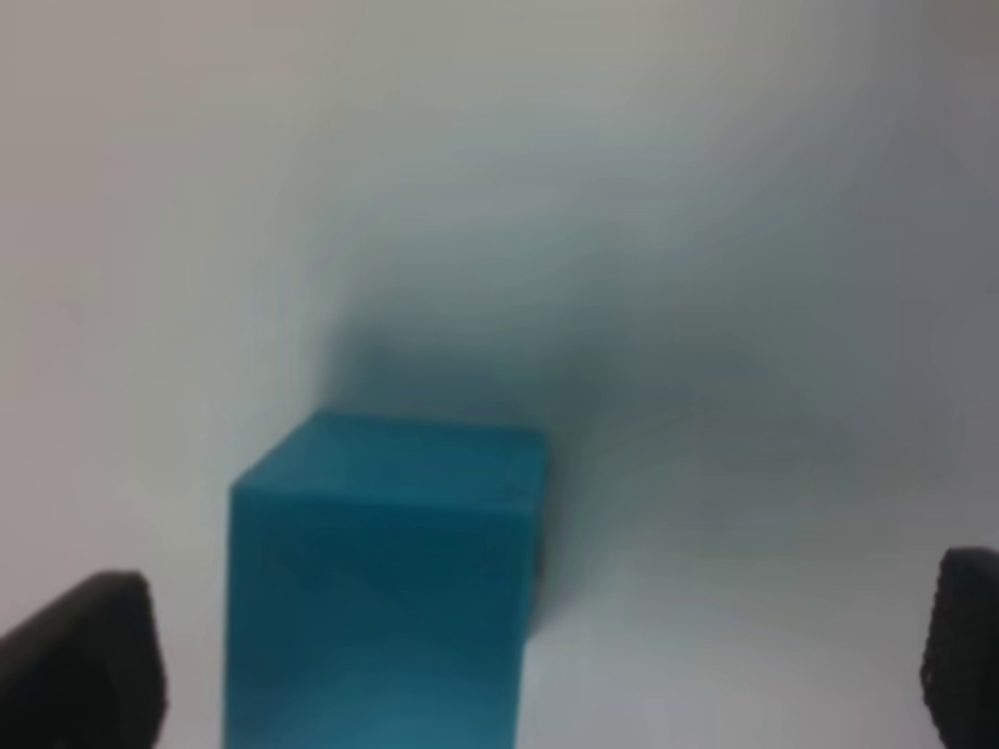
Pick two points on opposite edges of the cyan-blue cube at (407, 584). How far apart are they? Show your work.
Actual span ≈ 3.9 cm
Endpoints: (228, 580), (534, 587)
Span in the image = √((534 - 228)² + (587 - 580)²) = 306 px
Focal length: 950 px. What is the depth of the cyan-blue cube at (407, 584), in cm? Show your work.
Distance = focal length · actual span / span in the image = 950 · 3.9 / 306 = 12.1 cm
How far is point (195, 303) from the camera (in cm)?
16.1
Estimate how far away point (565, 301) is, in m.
0.158
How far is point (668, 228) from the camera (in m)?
0.155
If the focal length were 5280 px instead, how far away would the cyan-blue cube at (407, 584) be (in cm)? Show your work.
Distance = focal length · actual span / span in the image = 5280 · 3.9 / 306 = 67.3 cm
